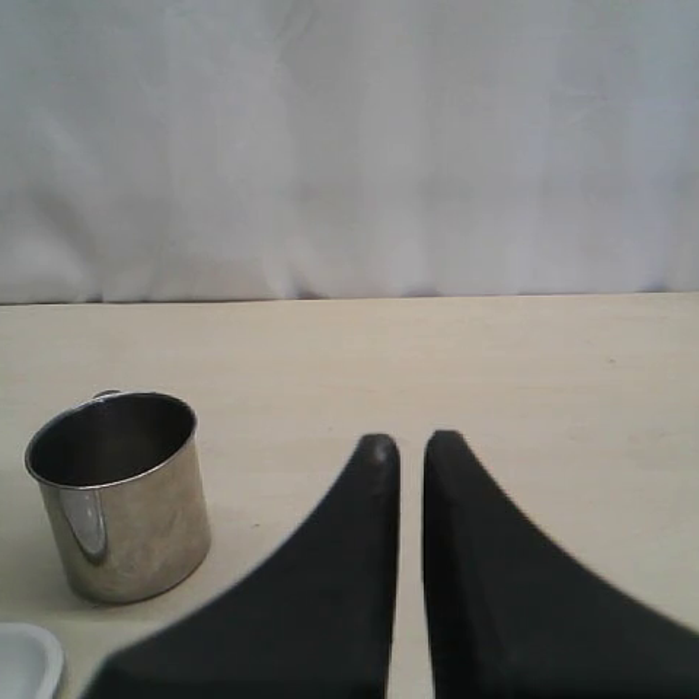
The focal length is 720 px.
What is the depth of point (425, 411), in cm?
54.1
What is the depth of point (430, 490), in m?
0.102
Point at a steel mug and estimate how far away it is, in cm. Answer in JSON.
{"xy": [112, 462], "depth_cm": 42.1}
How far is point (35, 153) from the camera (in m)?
0.656
